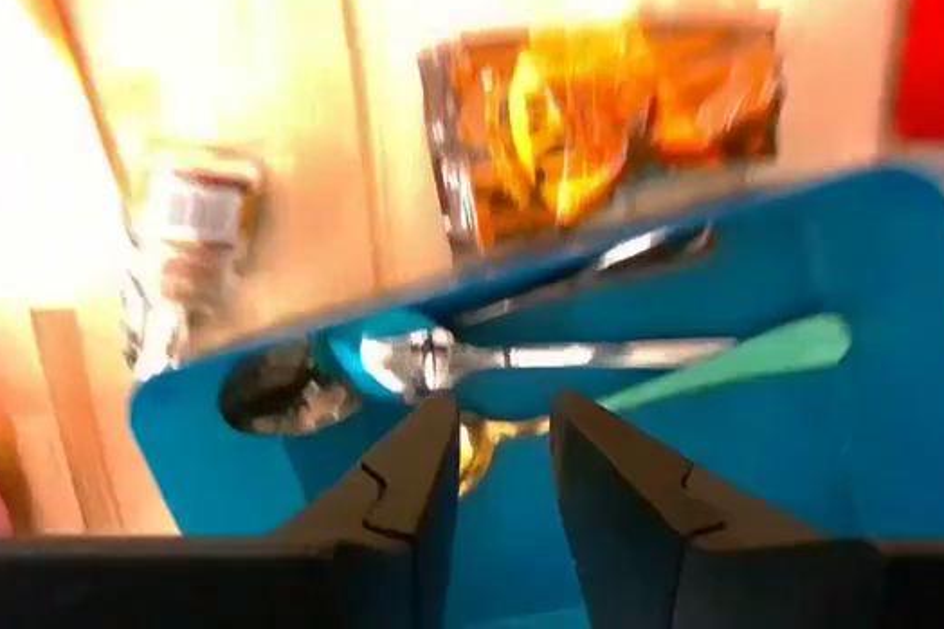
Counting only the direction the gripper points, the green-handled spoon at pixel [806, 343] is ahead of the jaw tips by 10.9 cm.
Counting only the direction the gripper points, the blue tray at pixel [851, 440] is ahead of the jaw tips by 10.7 cm.
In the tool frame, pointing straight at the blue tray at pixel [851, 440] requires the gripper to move down.
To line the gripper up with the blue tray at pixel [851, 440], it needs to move 15.1 cm right.
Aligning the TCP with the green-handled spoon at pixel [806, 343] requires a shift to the right.
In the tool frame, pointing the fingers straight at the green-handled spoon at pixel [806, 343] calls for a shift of 12.5 cm right and 3.2 cm down.
